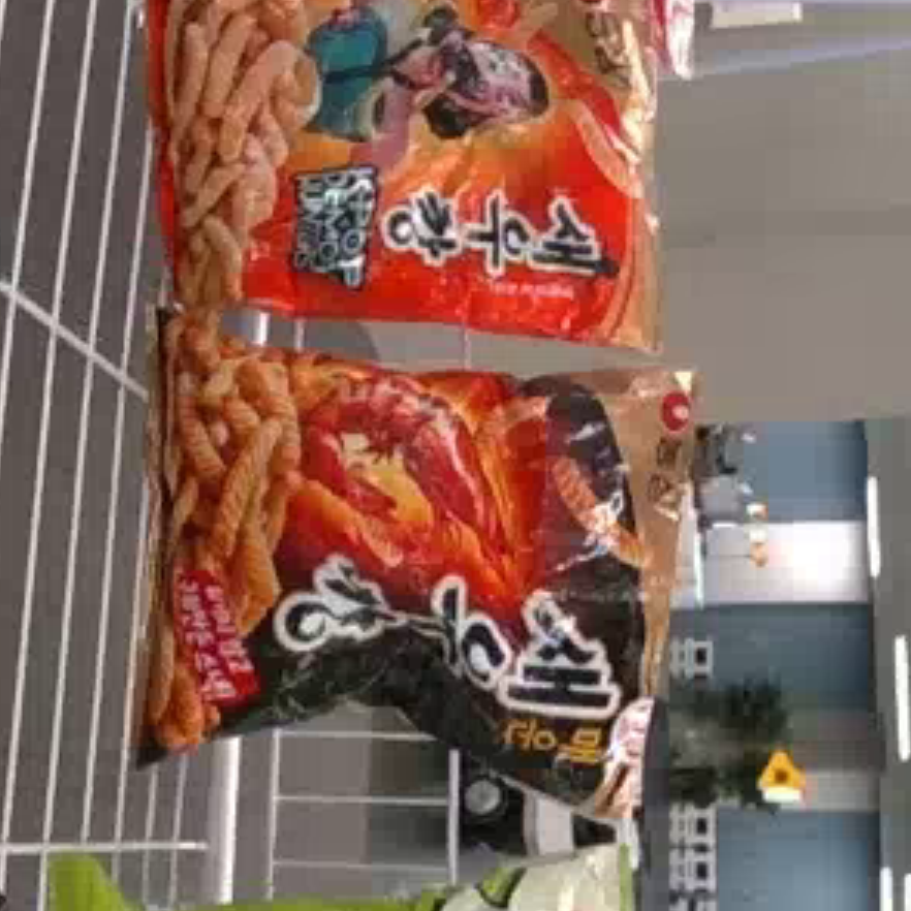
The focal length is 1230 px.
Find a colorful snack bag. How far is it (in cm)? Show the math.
Position in the image: (441, 543)
Opposite edges: (152, 536), (669, 597)
Apparent size = sqrt((669 - 152)**2 + (597 - 536)**2) = 521 px
Real size ~ 18.8 cm
Depth = focal length * real size / apparent size = 1230 * 18.8 / 521 = 44.4 cm
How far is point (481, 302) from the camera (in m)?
0.493
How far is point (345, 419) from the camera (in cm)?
42.3
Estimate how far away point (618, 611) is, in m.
0.445
